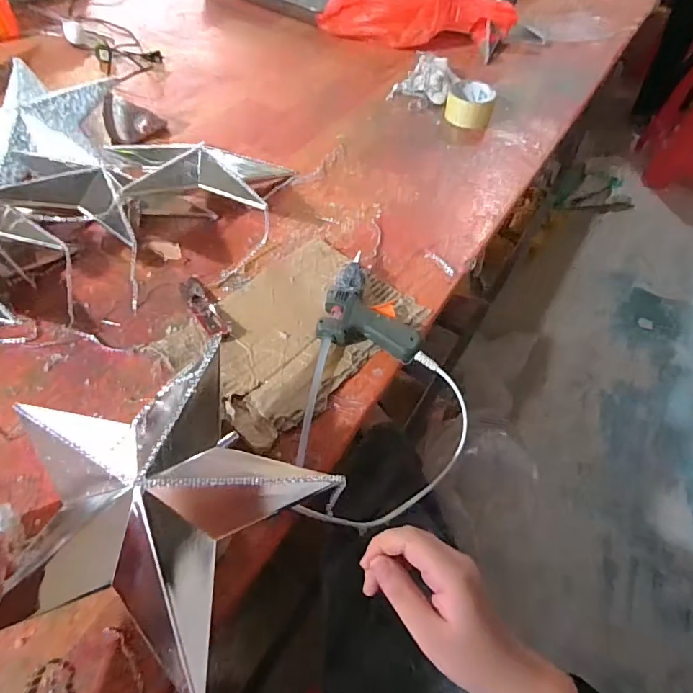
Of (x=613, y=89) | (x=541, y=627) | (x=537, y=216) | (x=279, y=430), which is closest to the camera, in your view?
(x=279, y=430)

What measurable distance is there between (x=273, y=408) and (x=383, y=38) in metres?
0.879

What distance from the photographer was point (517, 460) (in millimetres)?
933

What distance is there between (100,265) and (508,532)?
0.801 metres

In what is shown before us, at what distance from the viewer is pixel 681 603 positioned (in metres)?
1.018

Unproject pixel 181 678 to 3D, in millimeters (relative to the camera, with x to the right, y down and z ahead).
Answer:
(-99, 200, 280)

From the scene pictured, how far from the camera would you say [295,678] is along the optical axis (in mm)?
983

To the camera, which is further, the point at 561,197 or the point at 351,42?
the point at 561,197

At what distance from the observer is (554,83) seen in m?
0.899

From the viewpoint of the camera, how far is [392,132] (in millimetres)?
796

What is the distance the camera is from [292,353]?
508mm

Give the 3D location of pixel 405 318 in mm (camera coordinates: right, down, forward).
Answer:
(69, -33, 537)

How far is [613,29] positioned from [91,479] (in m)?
1.290

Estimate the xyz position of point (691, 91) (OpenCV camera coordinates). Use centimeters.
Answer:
(133.6, -99.0, 180.2)

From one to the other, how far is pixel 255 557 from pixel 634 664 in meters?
1.025

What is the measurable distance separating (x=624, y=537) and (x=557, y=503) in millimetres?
162

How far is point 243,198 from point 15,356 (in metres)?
0.314

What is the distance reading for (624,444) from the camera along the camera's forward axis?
4.200 feet

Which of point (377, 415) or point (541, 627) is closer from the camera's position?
point (541, 627)

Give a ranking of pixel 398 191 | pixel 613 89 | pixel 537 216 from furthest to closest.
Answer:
pixel 613 89
pixel 537 216
pixel 398 191

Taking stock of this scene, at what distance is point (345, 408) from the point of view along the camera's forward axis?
470 millimetres

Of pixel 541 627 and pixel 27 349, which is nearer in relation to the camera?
pixel 27 349

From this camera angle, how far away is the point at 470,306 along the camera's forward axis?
1426 mm
